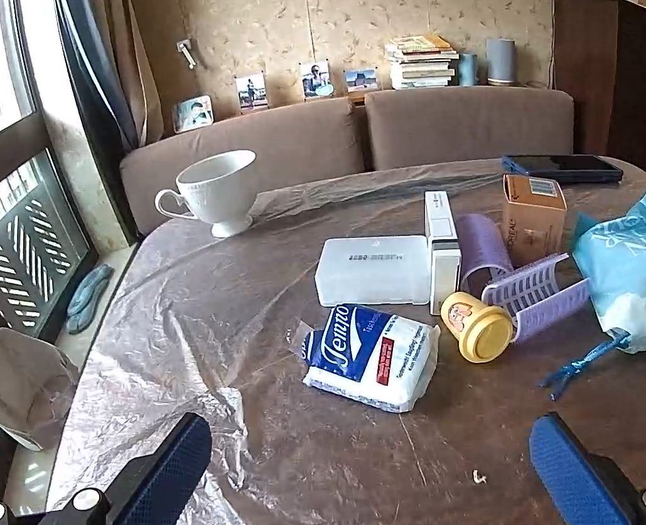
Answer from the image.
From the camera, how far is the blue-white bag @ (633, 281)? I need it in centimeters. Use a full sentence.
In this image, the depth of the blue-white bag @ (633, 281) is roughly 18.5 centimetres.
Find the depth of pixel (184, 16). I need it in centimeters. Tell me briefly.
Measured from the camera, pixel (184, 16) is 133.6 centimetres away.
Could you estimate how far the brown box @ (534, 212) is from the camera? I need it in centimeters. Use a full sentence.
Judging by eye, the brown box @ (534, 212) is 25.0 centimetres from the camera.
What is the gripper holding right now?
Nothing, it's empty
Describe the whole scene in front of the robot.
A round table under a shiny brown cover holds a white cup, a Tempo pack, a translucent white box, small cartons, purple plastic pieces, a yellow-lidded container, a phone and a blue bag. Behind it are brown cushioned seat backs, with photos and a stack of books along the patterned wall. A window and a curtain are on the left.
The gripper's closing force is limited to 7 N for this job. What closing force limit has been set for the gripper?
7 N
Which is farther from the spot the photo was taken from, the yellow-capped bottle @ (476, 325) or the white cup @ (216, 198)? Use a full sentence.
Comparing the yellow-capped bottle @ (476, 325) with the white cup @ (216, 198), the object at greater depth is the white cup.
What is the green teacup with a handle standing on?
The teacup is white, not green, and it stands on the covered table.
